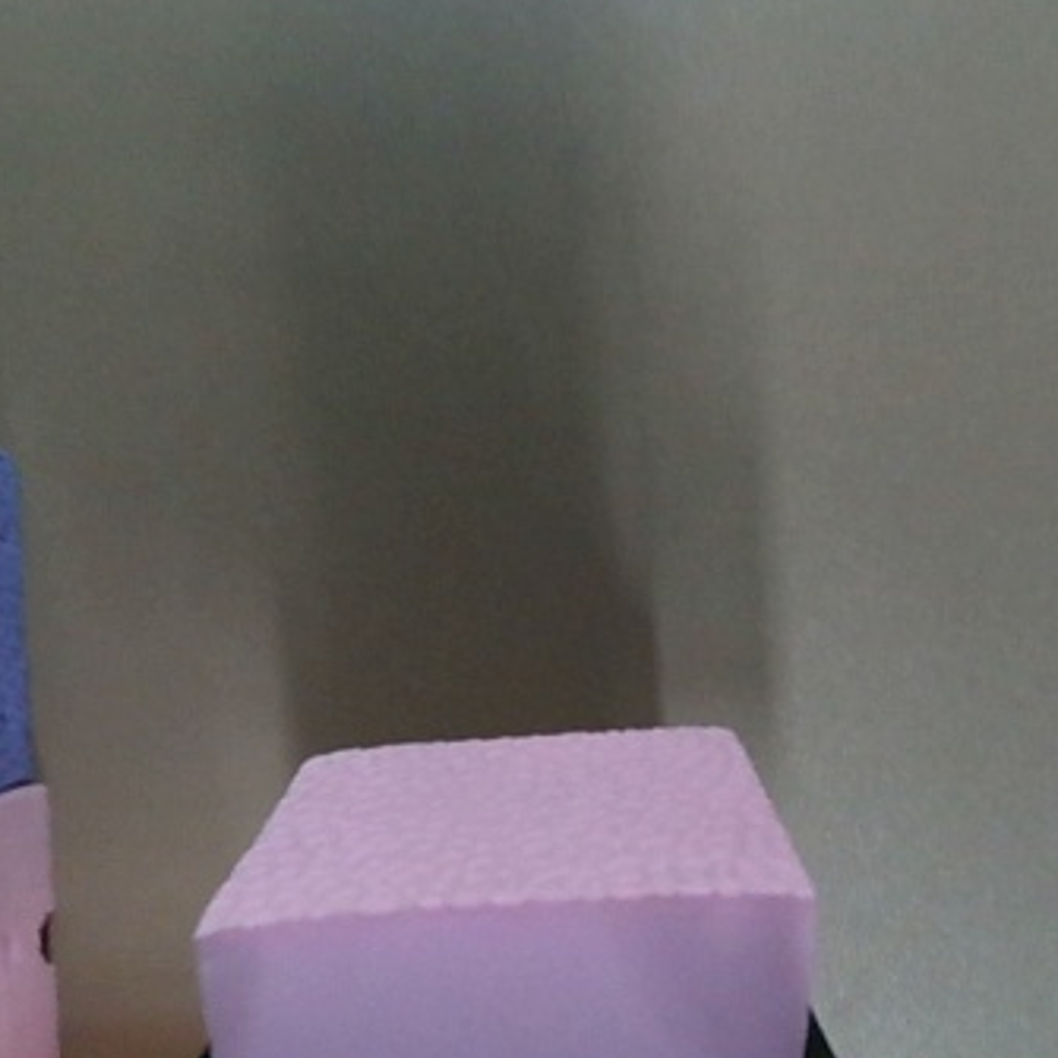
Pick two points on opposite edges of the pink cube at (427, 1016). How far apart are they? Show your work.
True size ≈ 5.7 cm
Edge pixels: (206, 1016), (806, 1016)
Apparent size = 806 - 206 = 600 px
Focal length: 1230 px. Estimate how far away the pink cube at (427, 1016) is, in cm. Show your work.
Depth = focal length · true size / apparent size = 1230 · 5.7 / 600 = 11.7 cm
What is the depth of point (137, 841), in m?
0.23
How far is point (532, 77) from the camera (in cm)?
23.6
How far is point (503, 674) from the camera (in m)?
0.23
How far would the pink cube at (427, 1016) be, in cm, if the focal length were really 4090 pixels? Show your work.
Depth = focal length · true size / apparent size = 4090 · 5.7 / 600 = 38.9 cm
